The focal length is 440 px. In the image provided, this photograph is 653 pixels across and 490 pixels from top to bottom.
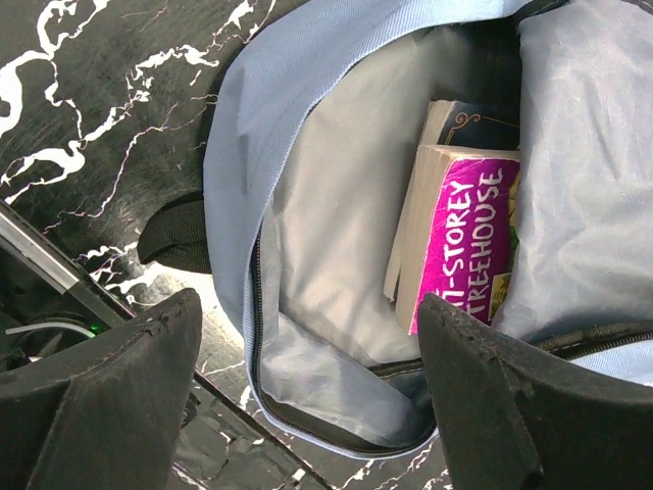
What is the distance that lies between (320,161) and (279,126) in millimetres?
101

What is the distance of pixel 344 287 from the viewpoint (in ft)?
1.051

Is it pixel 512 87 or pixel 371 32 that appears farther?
pixel 512 87

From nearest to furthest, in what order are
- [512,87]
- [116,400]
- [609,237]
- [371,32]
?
1. [116,400]
2. [371,32]
3. [609,237]
4. [512,87]

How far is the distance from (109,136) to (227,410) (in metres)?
0.218

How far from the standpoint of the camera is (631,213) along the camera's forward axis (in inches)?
10.82

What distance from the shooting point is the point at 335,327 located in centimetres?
32.8

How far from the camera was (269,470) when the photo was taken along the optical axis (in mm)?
368

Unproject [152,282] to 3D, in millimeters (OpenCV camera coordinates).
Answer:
(-118, 25, 294)

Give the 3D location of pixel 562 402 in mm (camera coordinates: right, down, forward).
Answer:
(34, 23, 64)

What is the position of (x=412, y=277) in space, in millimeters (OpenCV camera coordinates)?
(58, 22, 301)

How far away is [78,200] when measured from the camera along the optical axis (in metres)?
0.268

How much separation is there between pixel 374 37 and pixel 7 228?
24.0cm

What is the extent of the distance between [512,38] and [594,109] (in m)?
0.093

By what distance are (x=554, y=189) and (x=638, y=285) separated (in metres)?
0.091

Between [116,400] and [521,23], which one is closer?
[116,400]

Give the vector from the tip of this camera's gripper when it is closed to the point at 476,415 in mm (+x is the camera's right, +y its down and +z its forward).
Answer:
(39, 18, -52)

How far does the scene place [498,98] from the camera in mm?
315

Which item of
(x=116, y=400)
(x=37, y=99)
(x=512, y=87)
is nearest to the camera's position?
(x=116, y=400)

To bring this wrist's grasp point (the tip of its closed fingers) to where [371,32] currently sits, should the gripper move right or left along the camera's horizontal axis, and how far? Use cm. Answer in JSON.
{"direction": "right", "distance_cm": 2.5}

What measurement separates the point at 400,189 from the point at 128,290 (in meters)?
0.200

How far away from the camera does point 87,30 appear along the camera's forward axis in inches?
9.70

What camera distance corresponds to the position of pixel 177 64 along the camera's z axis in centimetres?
26.6

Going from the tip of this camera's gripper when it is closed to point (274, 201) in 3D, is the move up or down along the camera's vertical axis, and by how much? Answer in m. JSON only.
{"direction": "up", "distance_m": 0.046}

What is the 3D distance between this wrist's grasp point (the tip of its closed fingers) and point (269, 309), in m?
0.102

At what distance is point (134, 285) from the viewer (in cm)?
29.1

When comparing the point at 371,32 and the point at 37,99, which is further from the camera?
the point at 37,99
